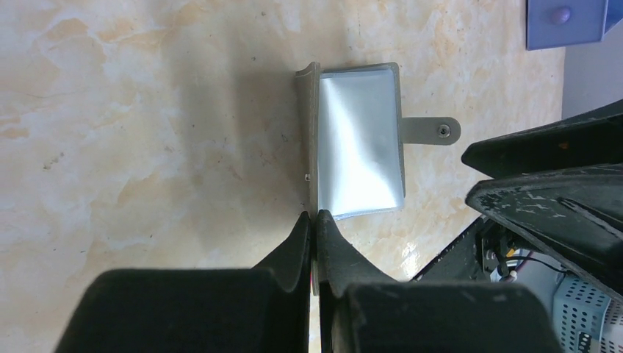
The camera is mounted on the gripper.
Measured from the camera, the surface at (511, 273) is 0.489 m away.
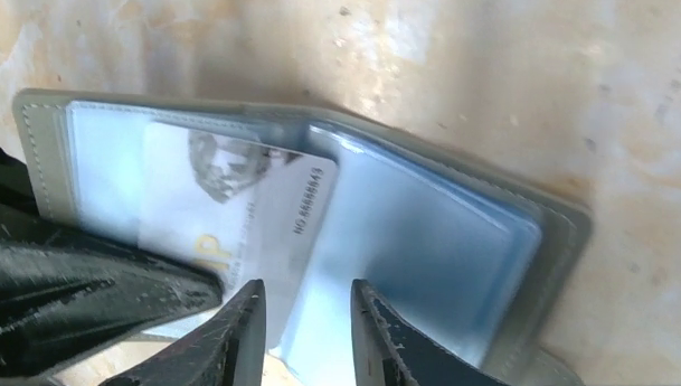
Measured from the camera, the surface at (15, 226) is 0.134 m away.
